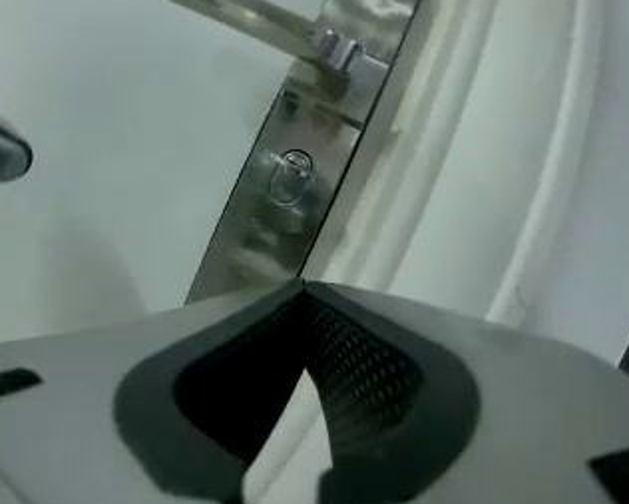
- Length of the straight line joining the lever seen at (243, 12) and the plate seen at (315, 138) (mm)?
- 95 millimeters
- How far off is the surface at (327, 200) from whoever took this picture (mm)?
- 207 millimeters
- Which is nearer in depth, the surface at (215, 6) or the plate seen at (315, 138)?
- the surface at (215, 6)
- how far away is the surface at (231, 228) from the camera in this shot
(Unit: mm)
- 213 millimeters
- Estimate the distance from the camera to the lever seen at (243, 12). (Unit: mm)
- 124 millimeters
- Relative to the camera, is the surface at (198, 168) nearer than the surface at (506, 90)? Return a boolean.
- false
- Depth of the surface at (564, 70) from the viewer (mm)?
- 144 millimeters
